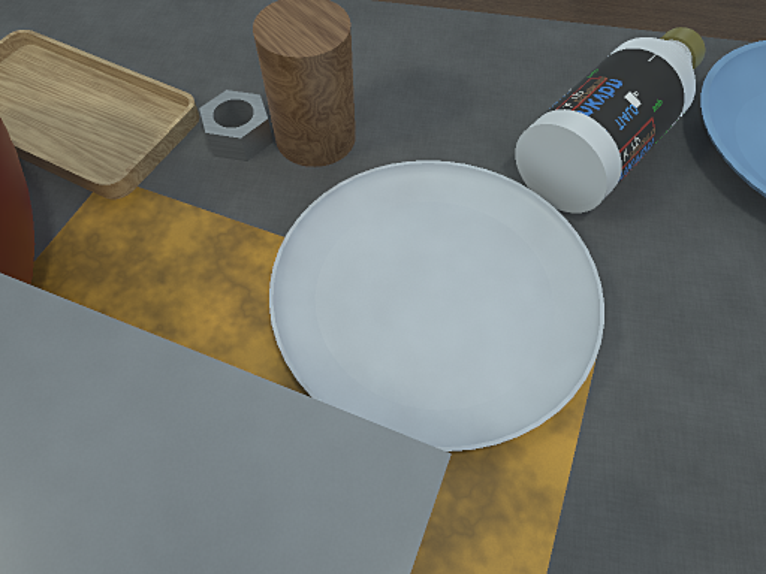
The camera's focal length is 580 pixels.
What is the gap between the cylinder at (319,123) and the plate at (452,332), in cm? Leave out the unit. 2.6
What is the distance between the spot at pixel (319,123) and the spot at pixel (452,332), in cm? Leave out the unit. 14.2
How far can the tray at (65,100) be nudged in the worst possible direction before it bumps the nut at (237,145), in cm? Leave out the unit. 1.0
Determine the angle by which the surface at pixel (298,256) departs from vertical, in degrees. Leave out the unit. 65
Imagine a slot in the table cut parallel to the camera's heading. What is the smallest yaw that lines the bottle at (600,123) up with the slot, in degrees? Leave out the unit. 42
